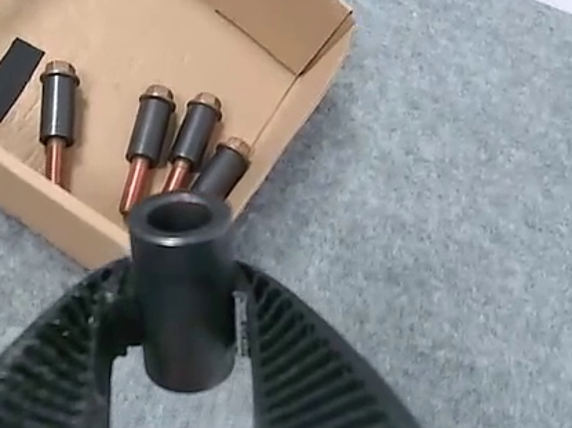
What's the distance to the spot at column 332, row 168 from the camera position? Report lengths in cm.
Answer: ~38.4 cm
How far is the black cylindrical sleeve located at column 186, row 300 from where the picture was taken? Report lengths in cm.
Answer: ~12.0 cm
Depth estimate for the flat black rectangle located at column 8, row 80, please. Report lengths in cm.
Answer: ~31.5 cm
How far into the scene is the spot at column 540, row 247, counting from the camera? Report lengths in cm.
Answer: ~43.3 cm
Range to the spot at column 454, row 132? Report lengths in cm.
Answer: ~42.8 cm
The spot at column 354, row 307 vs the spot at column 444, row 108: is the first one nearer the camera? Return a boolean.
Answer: true
